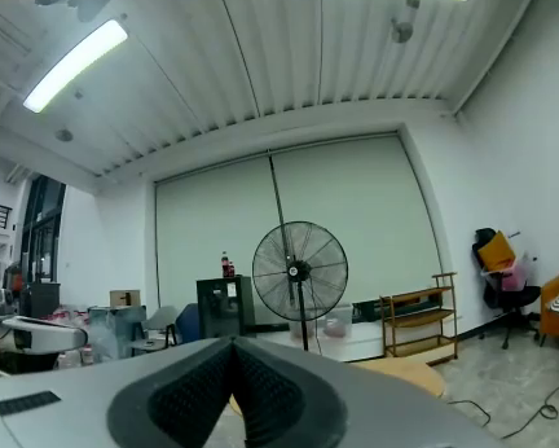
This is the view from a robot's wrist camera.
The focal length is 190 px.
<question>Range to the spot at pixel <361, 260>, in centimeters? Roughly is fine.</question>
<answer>The camera is 213 cm from the spot at pixel <361, 260>.</answer>
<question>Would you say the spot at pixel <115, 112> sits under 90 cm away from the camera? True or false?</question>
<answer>false</answer>
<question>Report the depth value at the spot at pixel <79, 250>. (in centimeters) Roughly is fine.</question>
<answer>223 cm.</answer>
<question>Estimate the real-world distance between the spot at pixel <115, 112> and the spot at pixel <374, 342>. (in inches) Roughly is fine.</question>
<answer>It comes to 144 in.</answer>
